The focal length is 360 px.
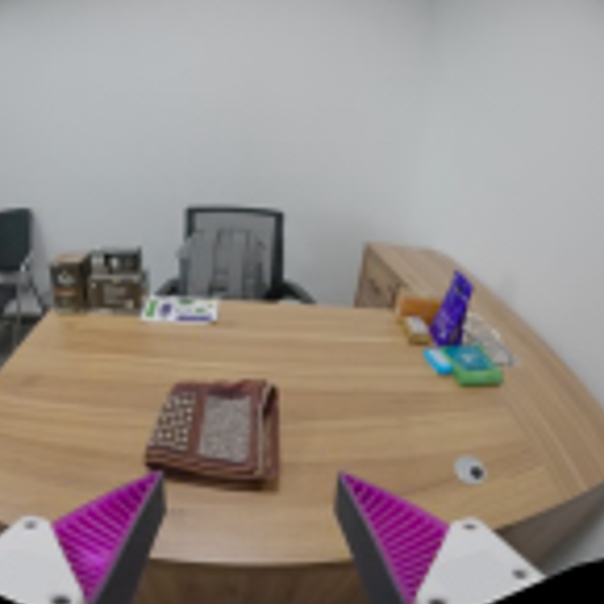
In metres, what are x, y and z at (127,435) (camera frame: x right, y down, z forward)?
(-0.278, 0.212, 0.509)

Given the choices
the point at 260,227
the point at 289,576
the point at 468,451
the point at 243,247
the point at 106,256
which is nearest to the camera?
the point at 289,576

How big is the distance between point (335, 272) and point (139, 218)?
3.857ft

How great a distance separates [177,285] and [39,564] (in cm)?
137.2

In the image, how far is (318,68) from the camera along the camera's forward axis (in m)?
1.699

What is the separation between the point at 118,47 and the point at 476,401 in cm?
222.2

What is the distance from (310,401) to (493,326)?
0.798 m

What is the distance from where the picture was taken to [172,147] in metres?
1.731

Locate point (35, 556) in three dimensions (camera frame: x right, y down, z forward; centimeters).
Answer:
(-6.8, 6.6, 5.7)

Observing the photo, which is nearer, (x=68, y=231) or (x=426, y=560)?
(x=426, y=560)

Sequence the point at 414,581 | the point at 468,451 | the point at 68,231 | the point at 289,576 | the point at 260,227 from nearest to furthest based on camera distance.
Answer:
1. the point at 414,581
2. the point at 289,576
3. the point at 468,451
4. the point at 260,227
5. the point at 68,231

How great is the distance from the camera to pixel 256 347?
0.806m

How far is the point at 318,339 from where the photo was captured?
0.876 m

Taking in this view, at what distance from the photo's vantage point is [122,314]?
0.848 meters

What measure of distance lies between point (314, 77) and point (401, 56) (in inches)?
23.09

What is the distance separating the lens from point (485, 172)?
1.499m

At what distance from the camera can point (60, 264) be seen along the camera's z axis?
0.758 meters

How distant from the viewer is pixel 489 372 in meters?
0.802

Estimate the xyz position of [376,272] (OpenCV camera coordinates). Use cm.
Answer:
(34.1, -13.6, 162.7)

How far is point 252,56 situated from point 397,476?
1971 millimetres

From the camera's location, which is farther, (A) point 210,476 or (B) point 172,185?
(B) point 172,185

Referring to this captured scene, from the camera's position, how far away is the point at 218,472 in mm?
457

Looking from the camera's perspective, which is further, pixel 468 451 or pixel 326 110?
pixel 326 110
